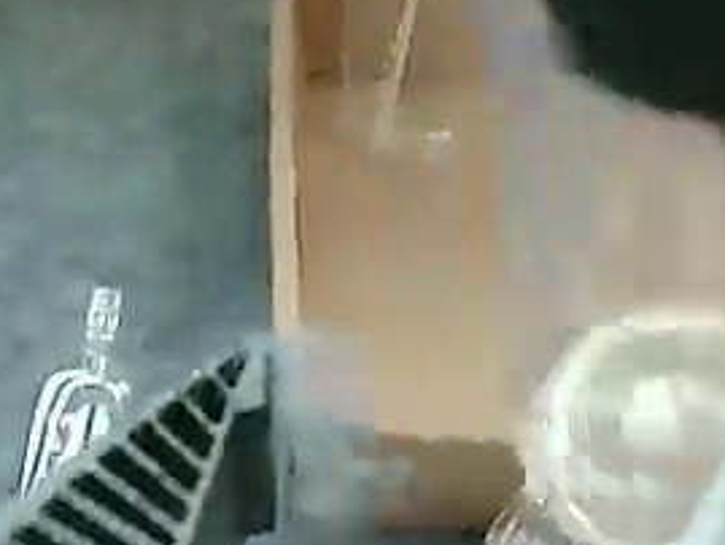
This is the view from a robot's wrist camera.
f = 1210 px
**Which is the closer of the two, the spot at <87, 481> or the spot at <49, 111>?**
The spot at <87, 481>

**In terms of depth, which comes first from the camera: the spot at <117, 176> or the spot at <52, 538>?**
The spot at <52, 538>

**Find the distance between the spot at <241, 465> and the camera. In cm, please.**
Approximately 12.3 centimeters

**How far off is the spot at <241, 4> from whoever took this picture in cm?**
Approximately 42.7 centimeters

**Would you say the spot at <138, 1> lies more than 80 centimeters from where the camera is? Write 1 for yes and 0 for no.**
0

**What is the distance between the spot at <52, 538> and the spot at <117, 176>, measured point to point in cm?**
Approximately 28.4 centimeters

